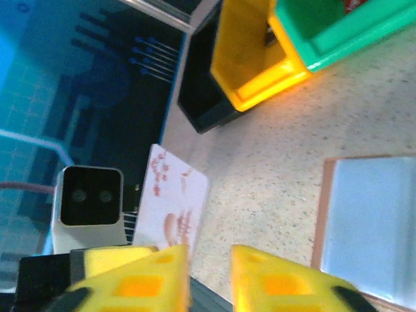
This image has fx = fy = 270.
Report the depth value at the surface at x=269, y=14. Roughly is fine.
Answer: Looks like 26 cm.
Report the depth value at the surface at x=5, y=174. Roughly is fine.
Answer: Looks like 65 cm.
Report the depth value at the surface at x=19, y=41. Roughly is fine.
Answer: Looks like 69 cm.
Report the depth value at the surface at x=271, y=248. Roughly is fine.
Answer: Looks like 29 cm.
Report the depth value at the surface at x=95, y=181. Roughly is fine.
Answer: Looks like 20 cm.
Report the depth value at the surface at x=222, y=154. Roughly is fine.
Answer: Looks like 44 cm.
